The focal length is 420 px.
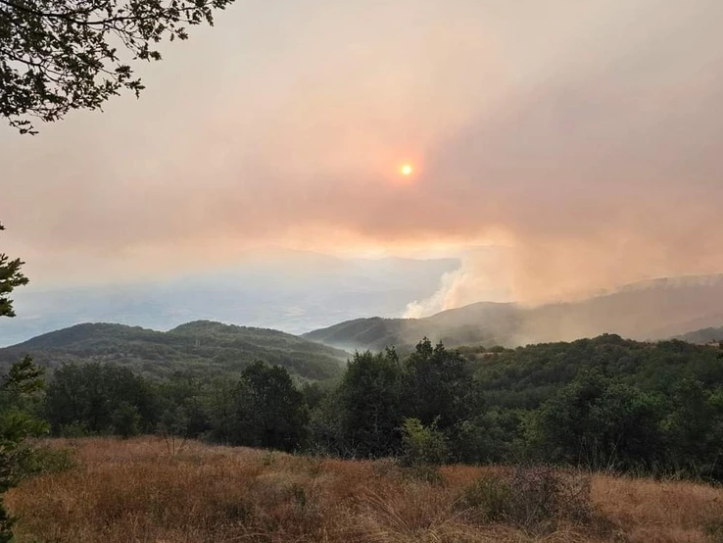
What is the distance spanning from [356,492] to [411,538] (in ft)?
8.43

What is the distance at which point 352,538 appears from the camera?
18.8ft

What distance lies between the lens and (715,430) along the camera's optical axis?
26.6m

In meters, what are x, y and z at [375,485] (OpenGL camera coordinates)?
(0.29, -4.29, -8.32)

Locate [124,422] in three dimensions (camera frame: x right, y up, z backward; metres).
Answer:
(-22.78, -14.59, -40.13)

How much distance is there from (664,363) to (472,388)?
60.8 metres

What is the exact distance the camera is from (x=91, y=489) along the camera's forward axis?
24.1 ft

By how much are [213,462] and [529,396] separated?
7563 cm

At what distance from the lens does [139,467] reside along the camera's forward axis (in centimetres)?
974

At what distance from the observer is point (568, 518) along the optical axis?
6597 mm

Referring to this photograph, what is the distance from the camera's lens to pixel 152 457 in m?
13.7

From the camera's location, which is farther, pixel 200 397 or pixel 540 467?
pixel 200 397

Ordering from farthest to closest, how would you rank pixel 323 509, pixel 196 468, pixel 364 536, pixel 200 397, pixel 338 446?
1. pixel 200 397
2. pixel 338 446
3. pixel 196 468
4. pixel 323 509
5. pixel 364 536

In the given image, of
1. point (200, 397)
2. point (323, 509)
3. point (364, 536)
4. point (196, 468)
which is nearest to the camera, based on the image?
point (364, 536)

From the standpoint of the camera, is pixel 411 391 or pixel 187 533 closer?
pixel 187 533

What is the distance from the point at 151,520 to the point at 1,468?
3.61m

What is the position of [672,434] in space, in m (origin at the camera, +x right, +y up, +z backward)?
(20.60, -10.81, -27.42)

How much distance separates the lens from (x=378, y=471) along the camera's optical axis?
999cm

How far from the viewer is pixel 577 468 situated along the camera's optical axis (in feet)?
32.2

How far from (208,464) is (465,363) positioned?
1041 inches

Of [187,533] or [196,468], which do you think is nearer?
[187,533]

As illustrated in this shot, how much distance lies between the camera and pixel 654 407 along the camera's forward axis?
25.9m

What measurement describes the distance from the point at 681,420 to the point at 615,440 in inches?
303
